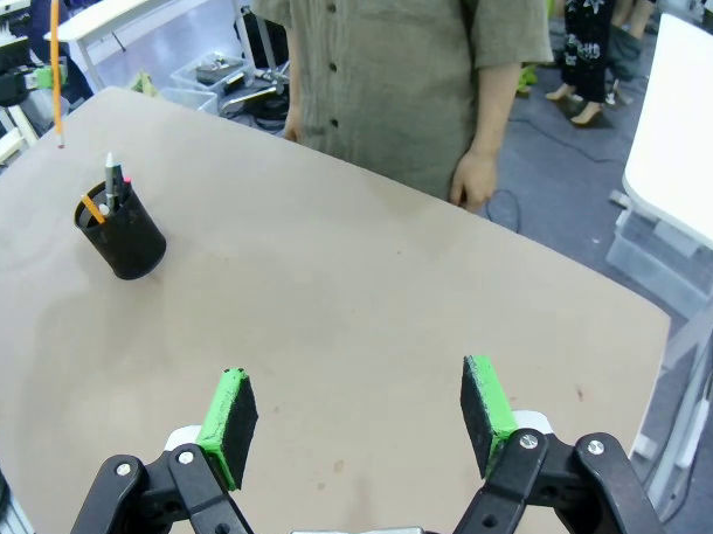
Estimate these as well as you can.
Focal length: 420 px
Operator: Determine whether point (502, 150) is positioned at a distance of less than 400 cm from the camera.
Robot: yes
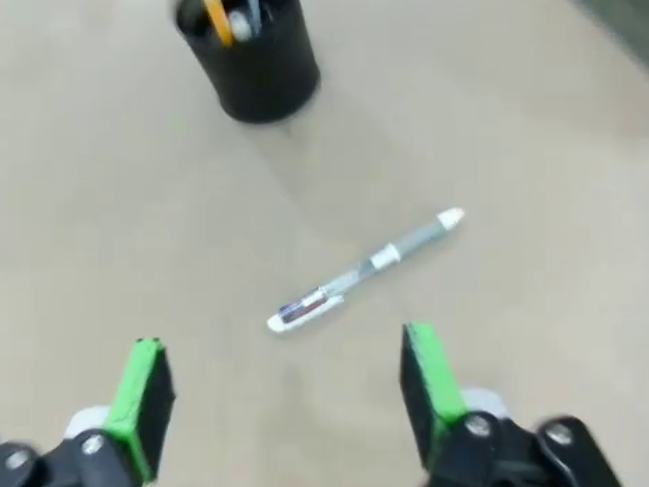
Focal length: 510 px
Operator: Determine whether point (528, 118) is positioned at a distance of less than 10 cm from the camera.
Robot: no
